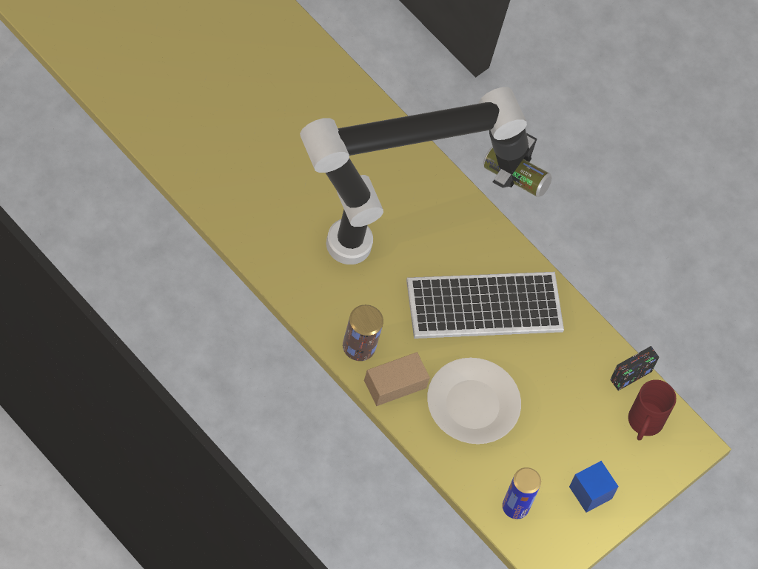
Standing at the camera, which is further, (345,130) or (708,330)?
(708,330)

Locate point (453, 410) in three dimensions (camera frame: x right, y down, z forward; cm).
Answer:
(14.5, 24.5, 541.0)

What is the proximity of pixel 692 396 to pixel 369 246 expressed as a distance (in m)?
1.067

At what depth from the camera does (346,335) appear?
538.8cm

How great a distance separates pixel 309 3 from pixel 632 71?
784 millimetres

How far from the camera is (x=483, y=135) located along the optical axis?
21.242ft

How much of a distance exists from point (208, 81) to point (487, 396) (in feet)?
2.892

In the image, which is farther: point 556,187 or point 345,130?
point 556,187

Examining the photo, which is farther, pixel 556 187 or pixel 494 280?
pixel 556 187

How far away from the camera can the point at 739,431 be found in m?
6.207

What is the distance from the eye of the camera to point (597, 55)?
6618mm

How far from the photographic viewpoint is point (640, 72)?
6.612 meters

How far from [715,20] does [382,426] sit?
5.890 ft

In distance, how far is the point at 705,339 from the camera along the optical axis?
630.3 cm

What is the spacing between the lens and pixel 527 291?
18.169 ft

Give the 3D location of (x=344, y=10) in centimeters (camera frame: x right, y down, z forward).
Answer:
(-8.1, -64.9, 658.4)

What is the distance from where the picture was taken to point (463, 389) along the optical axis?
5434mm
